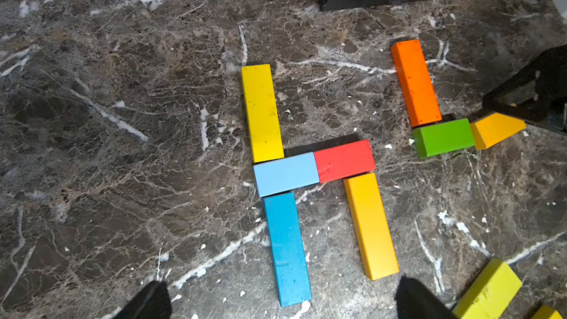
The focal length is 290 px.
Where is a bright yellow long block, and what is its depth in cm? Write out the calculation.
Pixel: (258, 86)
Edge pixels: (255, 65), (269, 160)
Apparent size = √((269 - 255)² + (160 - 65)²) = 96 px
Physical size ≈ 9.0 cm
Distance = focal length × physical size / apparent size = 290 × 9.0 / 96 = 27.2 cm
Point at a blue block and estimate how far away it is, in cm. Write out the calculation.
Pixel: (281, 205)
Edge pixels: (272, 252), (303, 247)
Apparent size = √((303 - 272)² + (252 - 247)²) = 31 px
Physical size ≈ 2.9 cm
Distance = focal length × physical size / apparent size = 290 × 2.9 / 31 = 27.1 cm
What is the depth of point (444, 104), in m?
0.330
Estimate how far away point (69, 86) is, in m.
0.271
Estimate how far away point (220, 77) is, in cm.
29.4
